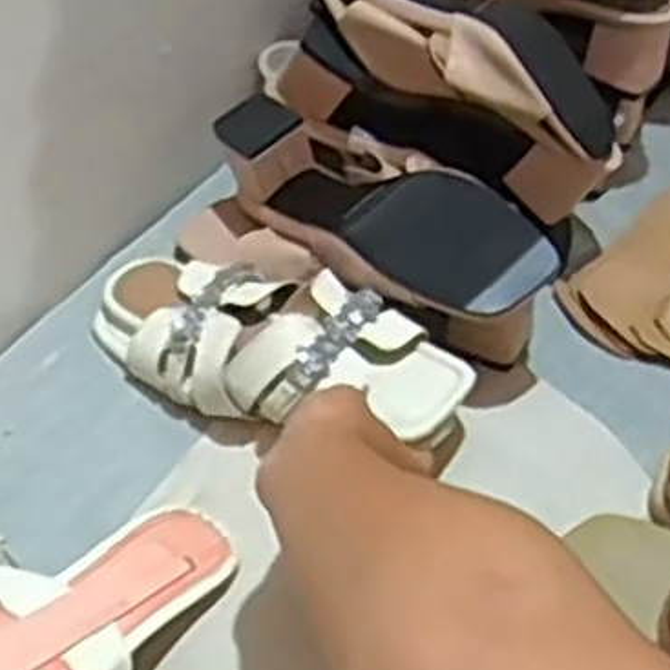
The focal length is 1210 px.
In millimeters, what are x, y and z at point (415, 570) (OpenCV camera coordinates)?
(24, 71, 366)

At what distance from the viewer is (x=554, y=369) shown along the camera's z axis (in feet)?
2.681

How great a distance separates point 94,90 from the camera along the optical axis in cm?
72.9

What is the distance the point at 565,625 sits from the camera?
12.34 inches

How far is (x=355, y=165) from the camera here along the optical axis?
83.1 cm

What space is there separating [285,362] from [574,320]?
225 mm

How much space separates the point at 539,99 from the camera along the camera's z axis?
75.6 cm

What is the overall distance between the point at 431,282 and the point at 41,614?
288mm

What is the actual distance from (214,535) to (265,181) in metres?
0.257

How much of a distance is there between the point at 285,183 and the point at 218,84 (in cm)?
9.6

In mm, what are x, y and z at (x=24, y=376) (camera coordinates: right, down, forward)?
(-187, 25, 741)

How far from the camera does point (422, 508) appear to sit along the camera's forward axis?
405 mm

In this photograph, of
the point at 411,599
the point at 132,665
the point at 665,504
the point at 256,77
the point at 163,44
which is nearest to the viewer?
the point at 411,599

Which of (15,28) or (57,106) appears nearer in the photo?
(15,28)

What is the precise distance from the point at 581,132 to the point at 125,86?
0.962 ft

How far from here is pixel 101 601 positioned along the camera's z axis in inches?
23.23

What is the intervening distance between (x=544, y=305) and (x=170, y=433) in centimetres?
26.9

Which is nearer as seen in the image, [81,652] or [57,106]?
[81,652]

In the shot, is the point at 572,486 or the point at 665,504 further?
the point at 572,486

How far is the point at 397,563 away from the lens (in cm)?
37.5

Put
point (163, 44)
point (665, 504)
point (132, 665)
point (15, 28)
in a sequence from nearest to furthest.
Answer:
point (665, 504) < point (132, 665) < point (15, 28) < point (163, 44)

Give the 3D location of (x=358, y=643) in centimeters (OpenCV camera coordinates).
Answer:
(0.7, 9.1, 35.8)

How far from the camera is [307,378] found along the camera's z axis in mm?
680
